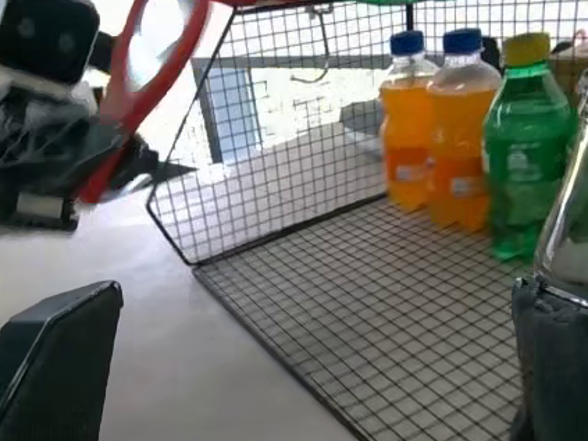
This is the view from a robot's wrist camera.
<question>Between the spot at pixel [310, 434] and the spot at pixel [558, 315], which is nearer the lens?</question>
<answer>spot at pixel [558, 315]</answer>
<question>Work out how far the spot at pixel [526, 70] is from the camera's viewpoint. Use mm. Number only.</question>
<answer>365</answer>
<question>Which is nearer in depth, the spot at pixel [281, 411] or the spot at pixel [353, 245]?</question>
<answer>spot at pixel [281, 411]</answer>
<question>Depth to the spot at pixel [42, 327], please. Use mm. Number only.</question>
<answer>71</answer>
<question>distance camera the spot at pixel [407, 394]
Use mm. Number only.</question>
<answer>306</answer>
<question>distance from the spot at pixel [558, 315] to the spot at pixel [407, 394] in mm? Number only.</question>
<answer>237</answer>
